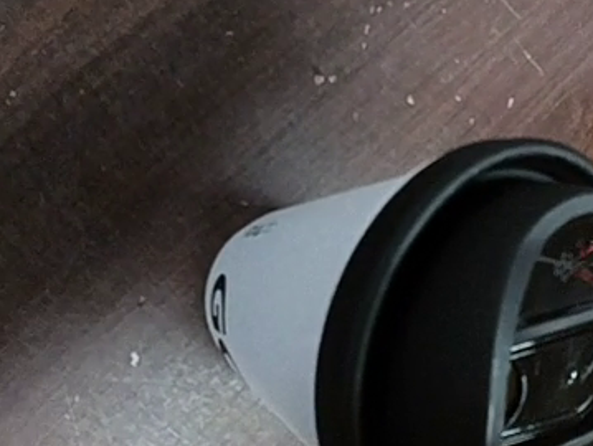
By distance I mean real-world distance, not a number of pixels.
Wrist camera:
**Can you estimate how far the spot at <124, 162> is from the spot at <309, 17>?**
9.0 centimetres

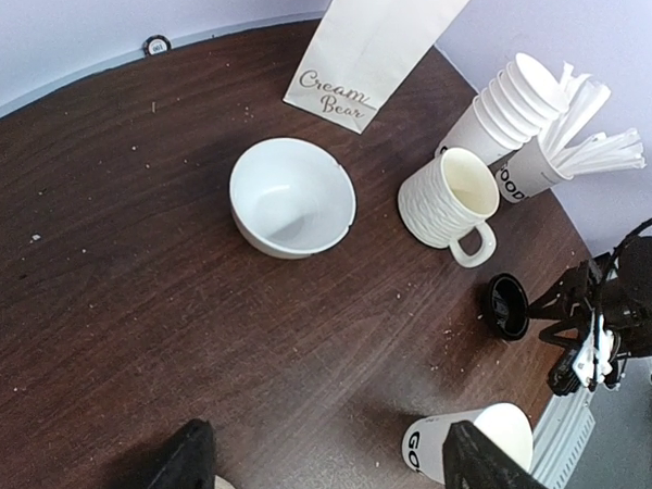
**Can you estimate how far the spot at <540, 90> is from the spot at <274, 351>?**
39.2 centimetres

